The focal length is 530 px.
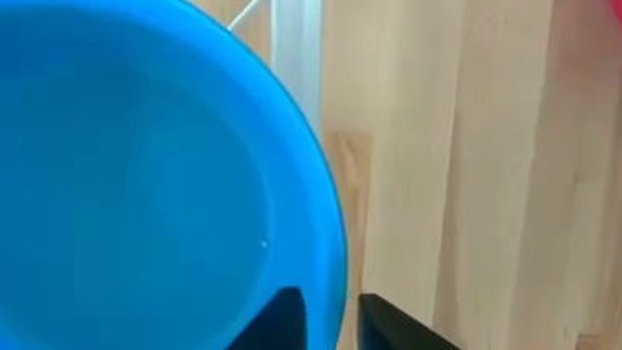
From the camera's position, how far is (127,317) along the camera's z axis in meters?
0.143

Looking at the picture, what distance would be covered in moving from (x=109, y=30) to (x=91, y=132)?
0.034 metres

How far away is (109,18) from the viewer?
0.101m

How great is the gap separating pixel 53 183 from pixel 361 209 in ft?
0.626

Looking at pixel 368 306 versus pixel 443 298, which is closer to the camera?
pixel 368 306

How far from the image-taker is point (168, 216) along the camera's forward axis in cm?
14.1

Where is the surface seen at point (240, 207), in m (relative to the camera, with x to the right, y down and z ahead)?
(-0.019, 0.009, 0.140)

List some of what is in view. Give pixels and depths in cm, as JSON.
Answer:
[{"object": "blue mini bowl", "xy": [40, 183], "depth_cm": 13.5}]

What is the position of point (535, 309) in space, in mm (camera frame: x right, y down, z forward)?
(134, 81, 317)

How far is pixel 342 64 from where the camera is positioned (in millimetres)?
287

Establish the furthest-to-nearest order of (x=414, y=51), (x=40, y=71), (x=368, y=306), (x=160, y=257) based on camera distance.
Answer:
(x=414, y=51) → (x=160, y=257) → (x=40, y=71) → (x=368, y=306)

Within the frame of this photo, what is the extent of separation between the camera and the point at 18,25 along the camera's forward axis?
0.342 feet

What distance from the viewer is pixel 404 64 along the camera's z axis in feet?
0.950

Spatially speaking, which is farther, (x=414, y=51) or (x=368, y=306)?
(x=414, y=51)

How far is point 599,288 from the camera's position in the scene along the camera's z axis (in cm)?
31.8

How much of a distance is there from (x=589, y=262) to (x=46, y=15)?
0.313 metres

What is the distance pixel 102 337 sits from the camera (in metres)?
0.142

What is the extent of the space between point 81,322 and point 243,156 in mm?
65
